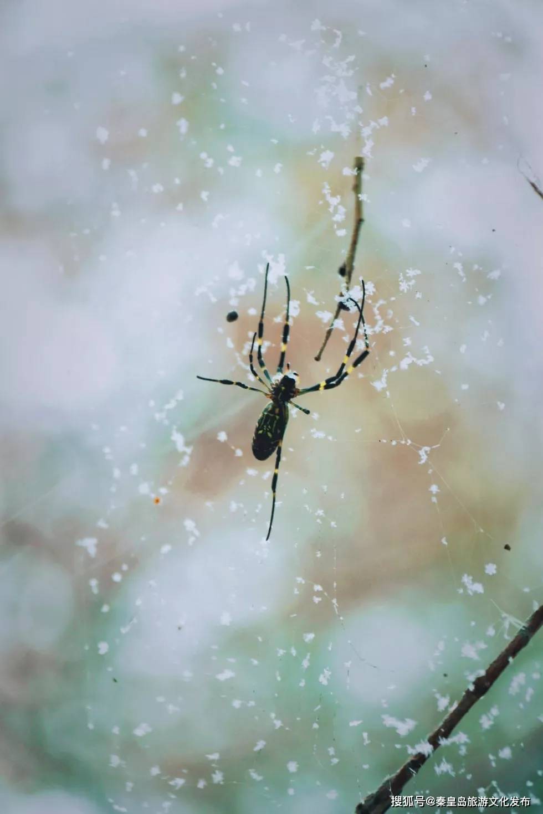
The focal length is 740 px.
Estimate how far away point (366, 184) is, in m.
0.164
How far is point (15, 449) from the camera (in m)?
0.172
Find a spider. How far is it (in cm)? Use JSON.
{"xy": [286, 387], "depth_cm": 16.1}
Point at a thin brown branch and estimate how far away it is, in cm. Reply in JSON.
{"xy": [352, 243], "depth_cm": 16.4}
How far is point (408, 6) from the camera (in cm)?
16.6
